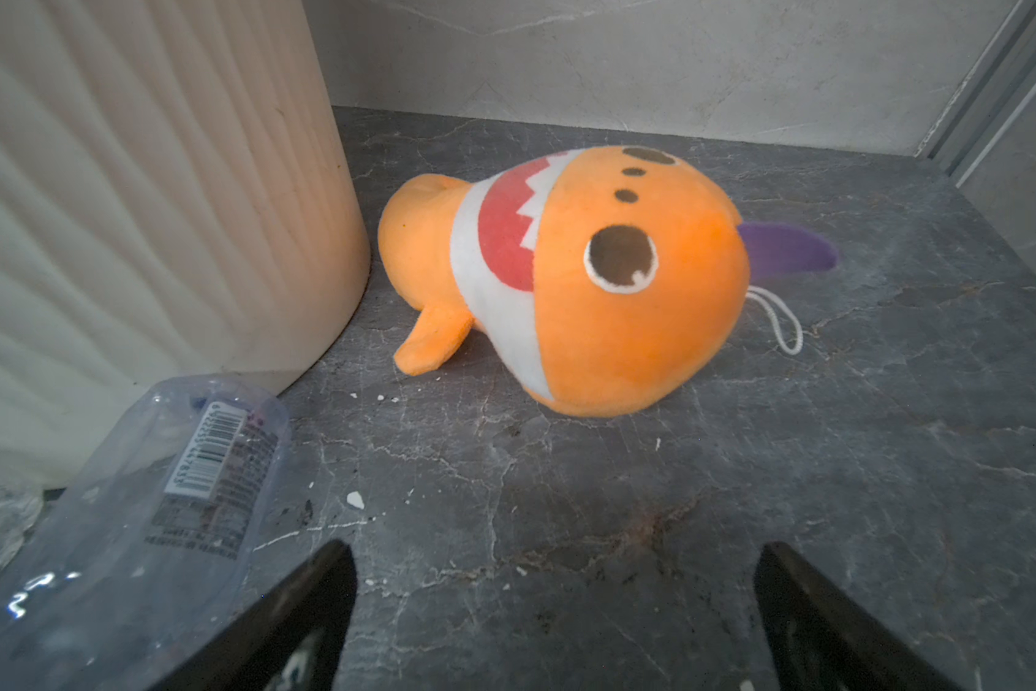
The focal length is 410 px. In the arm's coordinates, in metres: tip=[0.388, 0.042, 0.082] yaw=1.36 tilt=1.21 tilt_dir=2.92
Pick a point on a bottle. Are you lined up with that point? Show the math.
Bottle: pixel (116, 592)
Spot straight below the gripper: (545, 621)
Offset right in the picture ≈ -0.117 m
Offset up in the picture ≈ -0.002 m
Picture right, in the arm's axes = (cos(yaw), sin(yaw)) = (cos(1.36), sin(1.36)) = (0.209, 0.978)
Picture up, in the arm's axes = (-sin(yaw), cos(yaw)) = (-0.978, 0.209)
Move = offset right × picture right + offset up × picture up = -0.117 × (0.209, 0.978) + (-0.002) × (-0.978, 0.209) = (-0.022, -0.115) m
New position = tip + move = (0.388, 0.042) + (-0.022, -0.115) = (0.366, -0.073) m
Distance to move = √((-0.022)² + (-0.115)²) = 0.117 m
Lined up (within 0.02 m)? 0.117 ≥ 0.02, so no
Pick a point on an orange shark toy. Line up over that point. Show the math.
Orange shark toy: pixel (586, 255)
Spot straight below the gripper: (545, 621)
Offset right in the picture ≈ 0.011 m
Offset up in the picture ≈ 0.083 m
Picture right, in the arm's axes = (cos(yaw), sin(yaw)) = (cos(1.36), sin(1.36)) = (0.209, 0.978)
Picture up, in the arm's axes = (-sin(yaw), cos(yaw)) = (-0.978, 0.209)
Move = offset right × picture right + offset up × picture up = 0.011 × (0.209, 0.978) + 0.083 × (-0.978, 0.209) = (-0.079, 0.028) m
New position = tip + move = (0.388, 0.042) + (-0.079, 0.028) = (0.309, 0.070) m
Distance to move = √((-0.079)² + 0.028²) = 0.084 m
Lined up before the move (within 0.02 m)? 0.084 ≥ 0.02, so no
